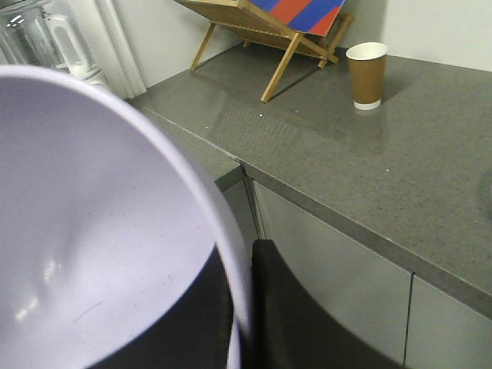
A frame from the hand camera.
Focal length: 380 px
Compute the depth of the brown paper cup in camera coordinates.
883 mm
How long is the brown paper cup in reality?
151 mm
